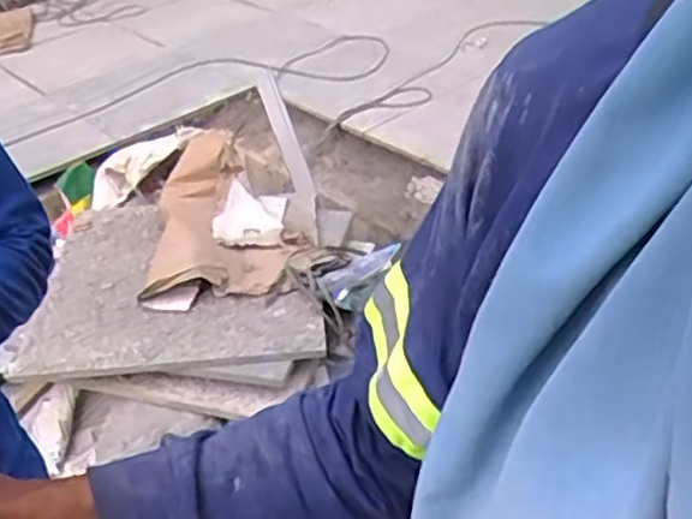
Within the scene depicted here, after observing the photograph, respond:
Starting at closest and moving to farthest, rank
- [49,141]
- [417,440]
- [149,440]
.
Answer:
[417,440]
[149,440]
[49,141]

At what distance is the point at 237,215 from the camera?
65.29 inches

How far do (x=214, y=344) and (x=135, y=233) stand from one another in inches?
17.30

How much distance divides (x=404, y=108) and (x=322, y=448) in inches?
90.91

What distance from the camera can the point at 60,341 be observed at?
143.4 cm

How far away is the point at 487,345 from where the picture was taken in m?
0.24

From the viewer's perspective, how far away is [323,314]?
1465 millimetres

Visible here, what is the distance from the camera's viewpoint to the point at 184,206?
65.29 inches

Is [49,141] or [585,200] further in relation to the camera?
[49,141]

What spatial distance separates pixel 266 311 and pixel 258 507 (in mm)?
1046

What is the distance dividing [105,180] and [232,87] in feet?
3.42

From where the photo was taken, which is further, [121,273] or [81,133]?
[81,133]

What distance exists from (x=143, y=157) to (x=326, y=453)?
1.47 meters

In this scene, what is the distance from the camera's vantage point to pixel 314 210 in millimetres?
1823

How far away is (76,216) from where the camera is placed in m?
1.85

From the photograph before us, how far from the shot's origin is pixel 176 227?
5.275 feet

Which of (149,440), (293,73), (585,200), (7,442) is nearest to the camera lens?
(585,200)

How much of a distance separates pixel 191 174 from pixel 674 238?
1.61 m

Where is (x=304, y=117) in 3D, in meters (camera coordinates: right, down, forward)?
(-0.143, -0.489, 2.622)

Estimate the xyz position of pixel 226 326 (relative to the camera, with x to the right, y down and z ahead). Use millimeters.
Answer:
(-230, 128, 1466)

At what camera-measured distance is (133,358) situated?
1417 millimetres

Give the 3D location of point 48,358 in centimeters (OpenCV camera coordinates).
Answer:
(-54.7, 18.2, 139.1)

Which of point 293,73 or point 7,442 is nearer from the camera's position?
point 7,442
